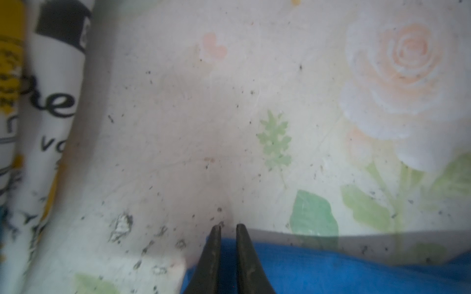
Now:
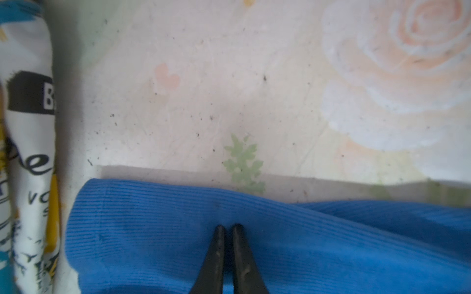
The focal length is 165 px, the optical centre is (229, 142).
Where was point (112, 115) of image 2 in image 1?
[149, 72]
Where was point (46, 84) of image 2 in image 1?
[86, 19]
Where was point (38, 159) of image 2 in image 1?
[64, 99]
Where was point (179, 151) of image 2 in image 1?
[216, 119]
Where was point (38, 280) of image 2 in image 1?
[31, 249]
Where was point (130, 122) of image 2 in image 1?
[168, 83]
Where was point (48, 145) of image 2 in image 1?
[75, 87]
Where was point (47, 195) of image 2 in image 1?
[64, 144]
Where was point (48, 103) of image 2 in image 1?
[83, 40]
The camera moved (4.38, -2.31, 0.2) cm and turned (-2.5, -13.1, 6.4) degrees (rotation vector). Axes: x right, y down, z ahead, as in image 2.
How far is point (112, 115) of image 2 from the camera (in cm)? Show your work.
In image 1: (149, 72)
Lens distortion: small
Without the rotation = (149, 72) rotated by (2.5, 13.1, -6.4) degrees = (184, 76)
Parallax in x = 184 - 112 = 72 px
Pixels from centre = 184 - 229 = -45 px
Depth = (focal length · move right - pixels from centre · move ahead) / parallax = (165 · 4.38 - (-45) · 0.2) / 72 = (722.7 - (-9)) / 72 = 731.7 / 72 = 10.2 cm
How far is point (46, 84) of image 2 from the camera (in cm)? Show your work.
In image 1: (86, 19)
Lens distortion: small, but non-square pixels can throw off triangulation
Depth by eye ≈ 8.9 cm
